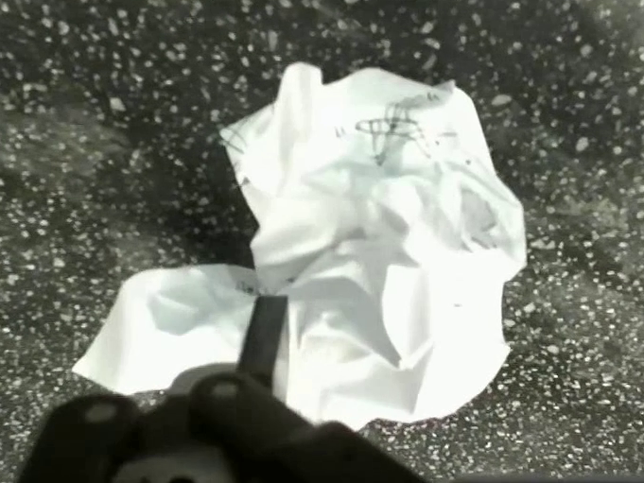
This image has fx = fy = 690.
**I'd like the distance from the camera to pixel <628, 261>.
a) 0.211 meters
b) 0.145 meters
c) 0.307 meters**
a

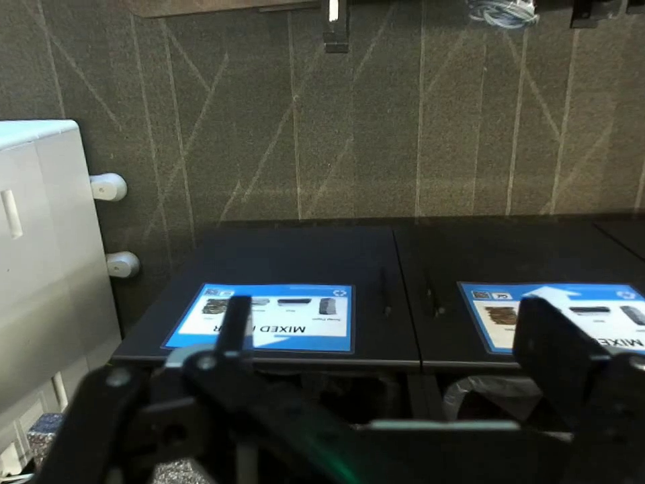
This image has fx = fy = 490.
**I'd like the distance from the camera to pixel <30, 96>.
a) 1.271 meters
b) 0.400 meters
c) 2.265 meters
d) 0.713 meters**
a

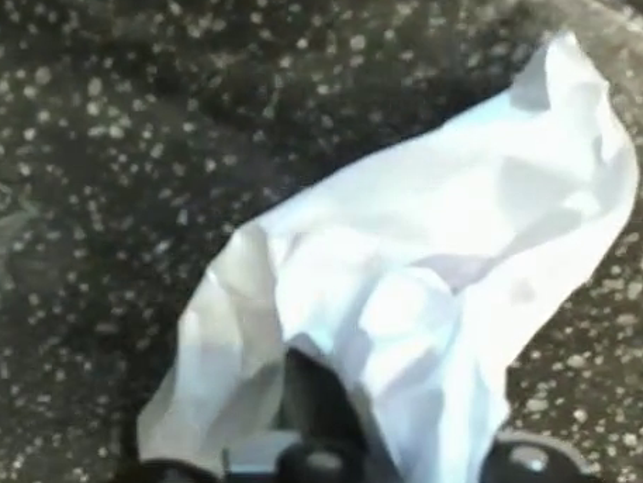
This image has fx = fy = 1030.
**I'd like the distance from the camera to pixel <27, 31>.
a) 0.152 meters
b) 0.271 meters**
a

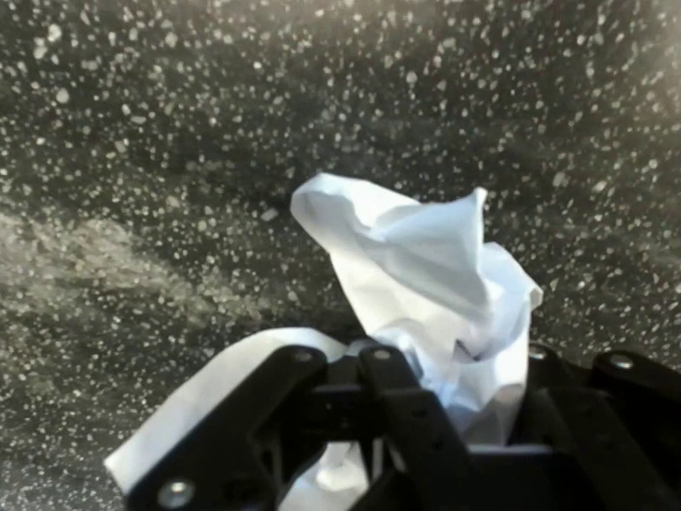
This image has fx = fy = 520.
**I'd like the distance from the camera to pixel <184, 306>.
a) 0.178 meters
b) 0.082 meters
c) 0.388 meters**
a

